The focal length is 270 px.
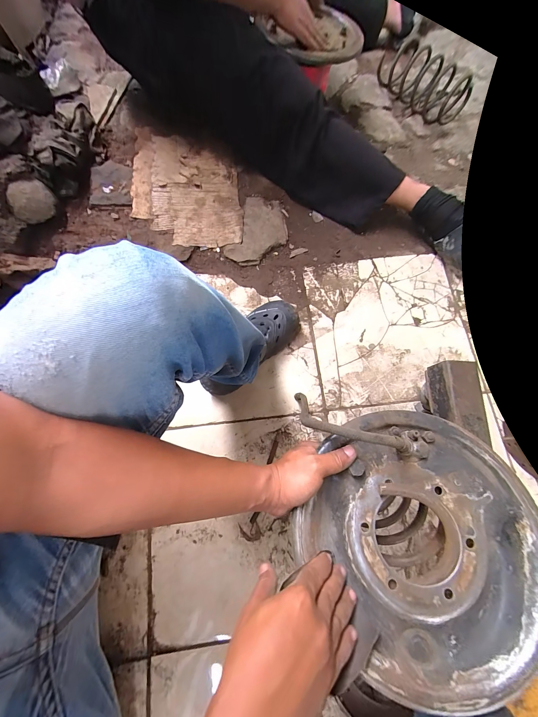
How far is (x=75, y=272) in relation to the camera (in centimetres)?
18.2

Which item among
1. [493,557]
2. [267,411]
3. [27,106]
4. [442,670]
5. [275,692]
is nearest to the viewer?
[275,692]

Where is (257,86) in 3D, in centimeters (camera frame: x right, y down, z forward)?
(-2.7, -64.8, 63.6)

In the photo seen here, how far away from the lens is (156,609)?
51.6cm

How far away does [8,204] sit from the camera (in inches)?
24.04

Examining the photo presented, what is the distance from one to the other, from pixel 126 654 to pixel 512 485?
0.70m

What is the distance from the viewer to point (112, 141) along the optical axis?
78.9 cm

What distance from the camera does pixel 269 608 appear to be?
220 millimetres

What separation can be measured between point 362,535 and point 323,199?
2.598 feet

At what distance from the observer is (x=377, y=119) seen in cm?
82.2

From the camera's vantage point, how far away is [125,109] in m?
0.80

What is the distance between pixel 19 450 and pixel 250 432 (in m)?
0.47

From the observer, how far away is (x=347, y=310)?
2.280 ft

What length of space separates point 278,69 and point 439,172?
0.54m

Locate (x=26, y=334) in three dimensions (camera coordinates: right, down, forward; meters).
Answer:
(-0.163, -0.016, 0.179)

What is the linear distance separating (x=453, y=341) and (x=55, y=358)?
2.579ft

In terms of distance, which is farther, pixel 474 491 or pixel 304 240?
pixel 304 240

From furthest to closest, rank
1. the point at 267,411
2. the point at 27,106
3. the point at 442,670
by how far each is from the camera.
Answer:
the point at 27,106, the point at 267,411, the point at 442,670

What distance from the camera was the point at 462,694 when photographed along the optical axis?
0.24 meters

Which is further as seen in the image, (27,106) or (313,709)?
(27,106)

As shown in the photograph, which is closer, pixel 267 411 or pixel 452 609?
pixel 452 609

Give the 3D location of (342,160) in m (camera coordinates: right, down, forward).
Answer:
(0.189, -0.508, 0.684)

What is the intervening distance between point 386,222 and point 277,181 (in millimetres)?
339
